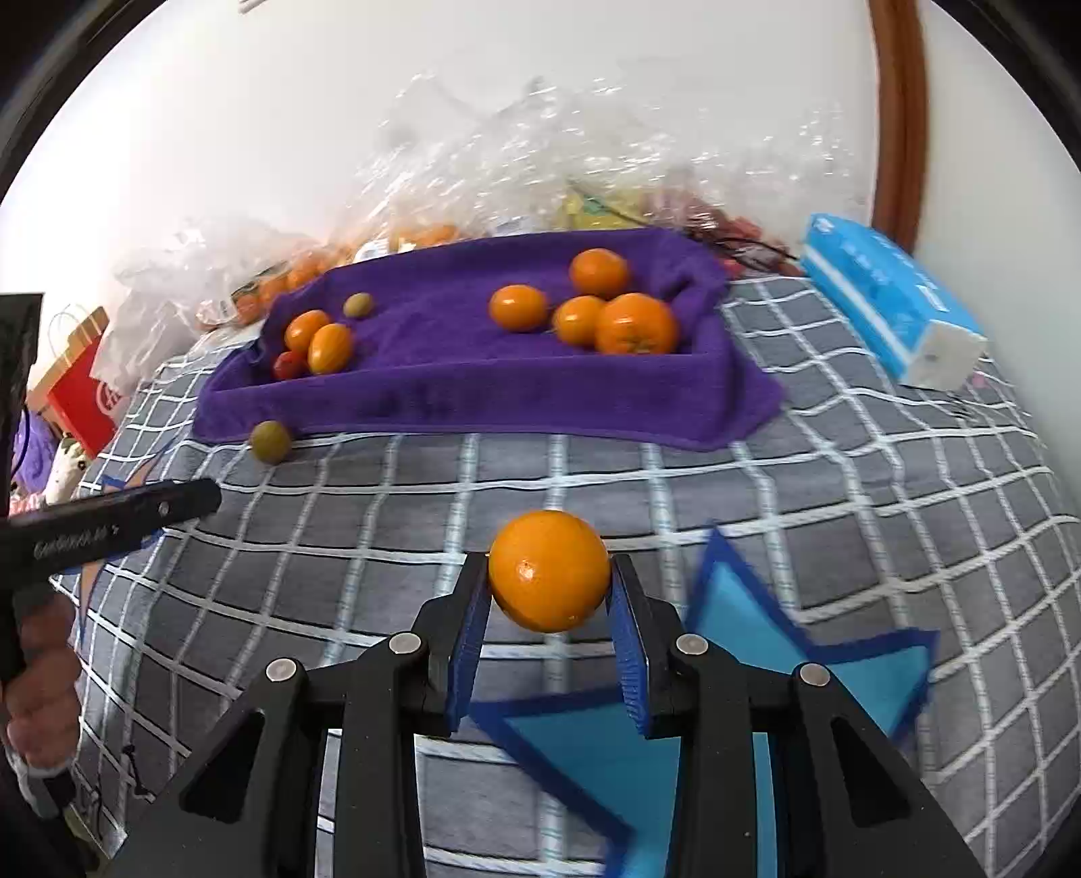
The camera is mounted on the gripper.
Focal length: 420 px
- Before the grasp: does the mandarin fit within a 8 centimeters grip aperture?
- yes
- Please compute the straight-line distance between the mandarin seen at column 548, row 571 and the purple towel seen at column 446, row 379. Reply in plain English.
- Close to 12.3 centimeters.
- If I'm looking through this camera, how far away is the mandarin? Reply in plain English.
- 10.1 centimeters.
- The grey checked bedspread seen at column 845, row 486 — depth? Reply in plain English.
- Somewhere near 14.3 centimeters.
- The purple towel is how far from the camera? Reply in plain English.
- 19.3 centimeters or so.
